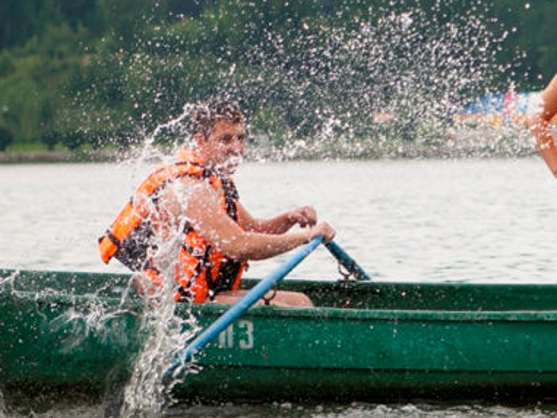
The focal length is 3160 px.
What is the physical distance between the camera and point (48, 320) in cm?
1600

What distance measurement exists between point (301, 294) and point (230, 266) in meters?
0.73

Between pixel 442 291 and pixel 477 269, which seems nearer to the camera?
pixel 442 291

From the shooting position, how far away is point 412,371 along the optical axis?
51.4 ft

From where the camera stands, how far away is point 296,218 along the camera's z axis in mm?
16397

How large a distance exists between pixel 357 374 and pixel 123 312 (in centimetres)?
121

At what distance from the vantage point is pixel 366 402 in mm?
16007

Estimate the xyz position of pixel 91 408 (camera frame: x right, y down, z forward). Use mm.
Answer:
(-946, 1009, 16066)

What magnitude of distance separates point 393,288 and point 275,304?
2038 mm

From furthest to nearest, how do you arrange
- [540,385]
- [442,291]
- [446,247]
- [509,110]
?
[509,110] > [446,247] > [442,291] > [540,385]

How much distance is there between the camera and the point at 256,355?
1577 centimetres

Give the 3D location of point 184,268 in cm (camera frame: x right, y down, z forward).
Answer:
(-47, 30, 1588)

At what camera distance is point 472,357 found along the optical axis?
611 inches

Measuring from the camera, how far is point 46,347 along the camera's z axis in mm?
16112

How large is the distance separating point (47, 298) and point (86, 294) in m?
1.57

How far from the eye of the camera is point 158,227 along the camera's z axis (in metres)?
15.6

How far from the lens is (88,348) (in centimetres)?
1604

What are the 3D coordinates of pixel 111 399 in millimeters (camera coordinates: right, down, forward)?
(-814, 932, 15514)

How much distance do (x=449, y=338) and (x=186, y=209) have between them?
1.44 meters

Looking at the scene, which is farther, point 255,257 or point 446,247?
point 446,247

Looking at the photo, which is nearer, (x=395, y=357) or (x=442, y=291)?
(x=395, y=357)

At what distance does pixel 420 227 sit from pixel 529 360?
29.7 metres

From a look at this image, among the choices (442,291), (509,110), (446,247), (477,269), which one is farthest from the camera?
(509,110)
